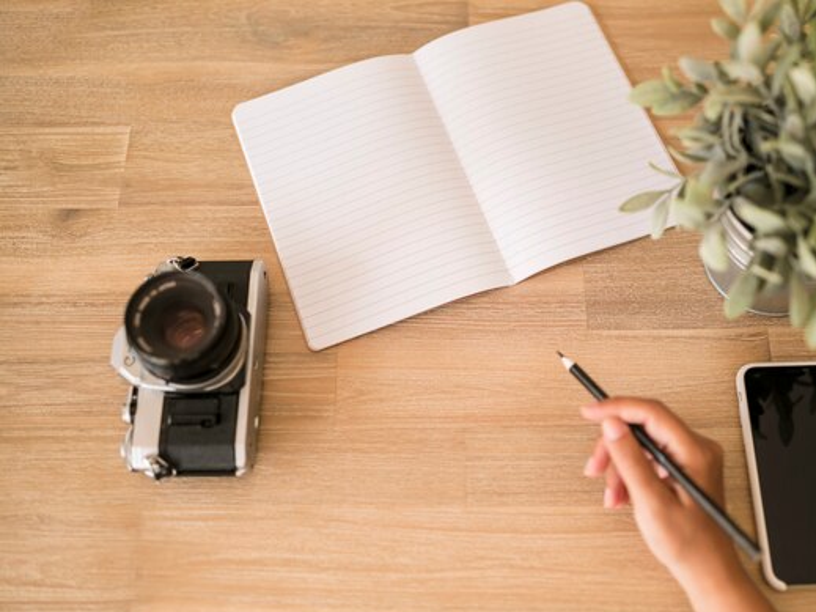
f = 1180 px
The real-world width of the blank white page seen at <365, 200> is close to 5.5 inches.
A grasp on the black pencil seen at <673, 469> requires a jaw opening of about 0.2 inches.
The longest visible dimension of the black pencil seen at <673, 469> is 6.7 inches.
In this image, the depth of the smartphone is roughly 29.8 inches.
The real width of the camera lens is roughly 2.5 inches.
